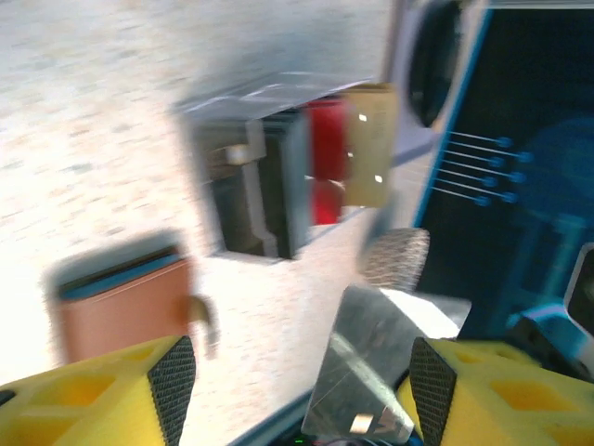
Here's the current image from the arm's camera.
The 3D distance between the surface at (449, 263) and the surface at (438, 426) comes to 669 mm.
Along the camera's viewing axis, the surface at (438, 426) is 76 mm out.
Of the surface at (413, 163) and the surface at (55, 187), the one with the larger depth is the surface at (413, 163).
